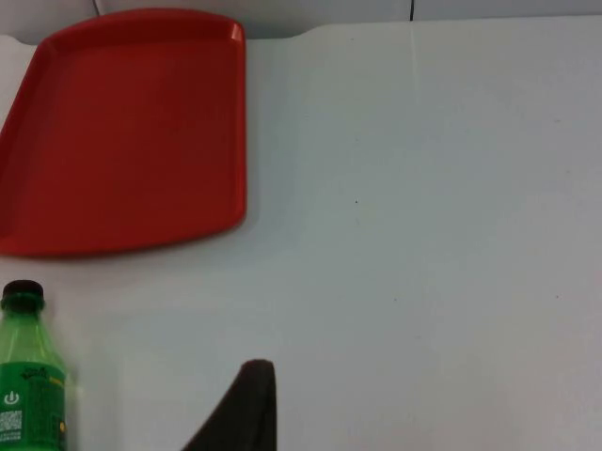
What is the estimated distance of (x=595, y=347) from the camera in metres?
0.421

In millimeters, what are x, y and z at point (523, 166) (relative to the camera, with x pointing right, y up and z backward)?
(211, 71, -545)

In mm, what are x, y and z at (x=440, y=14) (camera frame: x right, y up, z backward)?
(173, 280, -711)

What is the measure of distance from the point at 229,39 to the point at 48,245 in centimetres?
35.2

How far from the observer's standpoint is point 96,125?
2.038ft

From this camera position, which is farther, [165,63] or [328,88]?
[165,63]

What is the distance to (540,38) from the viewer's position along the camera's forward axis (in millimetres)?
678

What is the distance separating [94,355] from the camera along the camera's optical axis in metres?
0.443

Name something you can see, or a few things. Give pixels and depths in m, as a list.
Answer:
- tray (122, 121): 0.623 m

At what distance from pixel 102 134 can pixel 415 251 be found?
1.155 ft

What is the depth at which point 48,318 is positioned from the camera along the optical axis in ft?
1.536

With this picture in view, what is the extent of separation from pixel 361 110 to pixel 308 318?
0.265 meters

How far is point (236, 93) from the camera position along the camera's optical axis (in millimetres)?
639

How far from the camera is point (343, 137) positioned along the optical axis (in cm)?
58.9

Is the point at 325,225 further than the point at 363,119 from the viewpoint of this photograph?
No

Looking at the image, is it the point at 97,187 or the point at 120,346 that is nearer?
the point at 120,346

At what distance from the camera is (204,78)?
26.22 inches

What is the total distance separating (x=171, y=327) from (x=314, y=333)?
114mm
